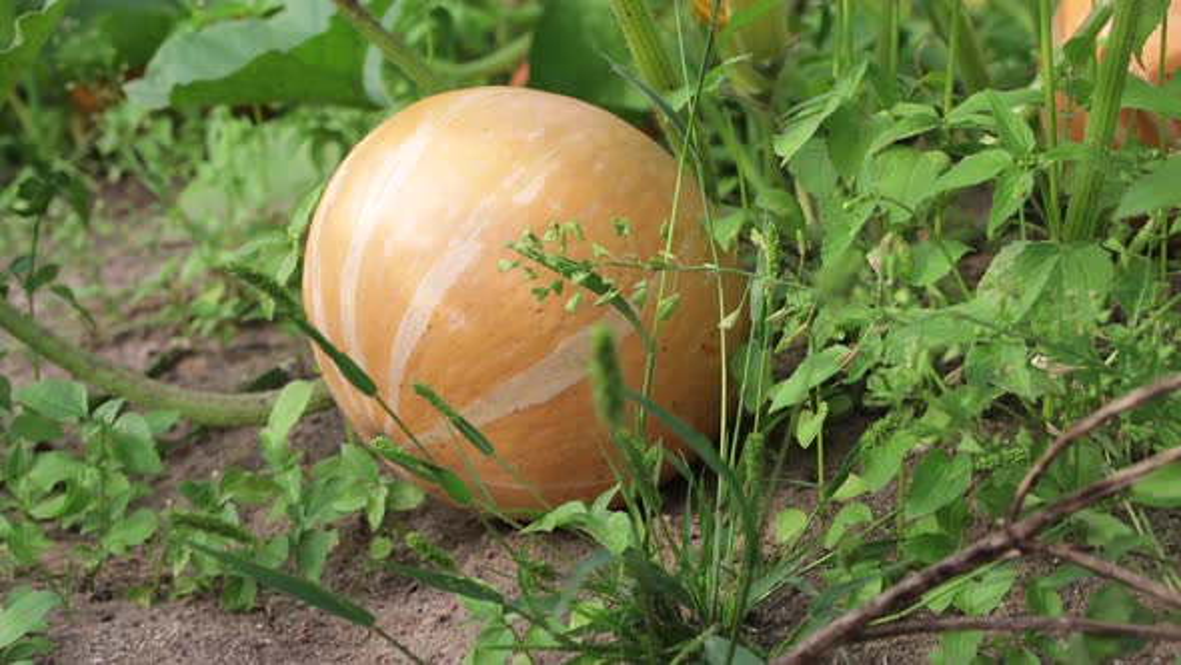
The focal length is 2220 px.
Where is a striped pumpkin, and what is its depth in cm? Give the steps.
Position in the image: (493, 317)
Opposite edges: (373, 133), (673, 449)
Apparent size = sqrt((673 - 373)^2 + (449 - 133)^2) = 436 px
Real size: about 30.4 cm
Distance = focal length * real size / apparent size = 2220 * 30.4 / 436 = 154.8 cm
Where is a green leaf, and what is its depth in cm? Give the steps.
Position in the image: (293, 587)
Opposite edges: (189, 543), (375, 621)
Apparent size = sqrt((375 - 189)^2 + (621 - 543)^2) = 202 px
Real size: about 11.0 cm
Distance = focal length * real size / apparent size = 2220 * 11.0 / 202 = 120.9 cm
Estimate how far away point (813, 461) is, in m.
1.577
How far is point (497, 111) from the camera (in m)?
1.604
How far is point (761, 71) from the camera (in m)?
1.739
